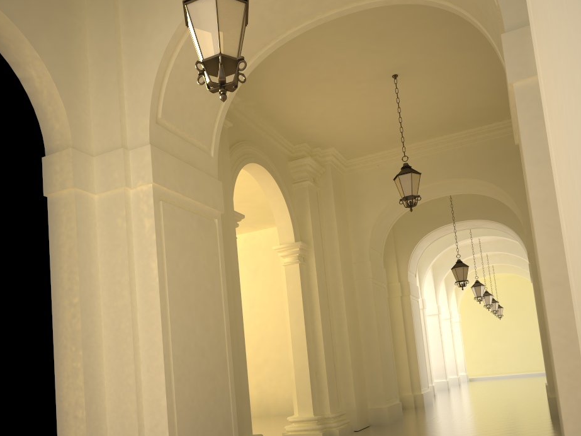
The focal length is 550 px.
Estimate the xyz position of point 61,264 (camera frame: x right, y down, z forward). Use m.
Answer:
(-2.42, 0.49, 5.80)

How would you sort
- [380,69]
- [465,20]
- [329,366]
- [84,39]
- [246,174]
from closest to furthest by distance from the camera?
[84,39], [465,20], [380,69], [329,366], [246,174]

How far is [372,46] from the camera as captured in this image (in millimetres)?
9618

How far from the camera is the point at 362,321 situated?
13.4 metres

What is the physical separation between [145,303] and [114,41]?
9.68ft

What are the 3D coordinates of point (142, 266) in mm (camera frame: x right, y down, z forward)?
(-1576, 518, 5851)

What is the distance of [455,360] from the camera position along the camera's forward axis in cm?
2858

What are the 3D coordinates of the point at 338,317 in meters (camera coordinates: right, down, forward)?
(1.13, 2.31, 12.63)

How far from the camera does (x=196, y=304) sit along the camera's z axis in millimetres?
6270

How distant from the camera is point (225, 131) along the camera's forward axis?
9568 mm

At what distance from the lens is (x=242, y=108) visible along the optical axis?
11.0 meters

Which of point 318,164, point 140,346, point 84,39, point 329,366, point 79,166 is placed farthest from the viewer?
point 318,164

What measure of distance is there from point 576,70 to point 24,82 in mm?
6366

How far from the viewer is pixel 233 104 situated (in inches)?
423

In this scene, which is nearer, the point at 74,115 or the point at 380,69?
the point at 74,115

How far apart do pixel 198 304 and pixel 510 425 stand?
7.57 m

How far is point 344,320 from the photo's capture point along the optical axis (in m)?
12.6

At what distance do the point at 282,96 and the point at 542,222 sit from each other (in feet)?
23.8

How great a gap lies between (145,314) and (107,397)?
96 centimetres

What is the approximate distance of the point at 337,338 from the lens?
12544mm

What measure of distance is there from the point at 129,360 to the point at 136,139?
2.40m

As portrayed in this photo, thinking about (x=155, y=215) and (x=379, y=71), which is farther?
(x=379, y=71)
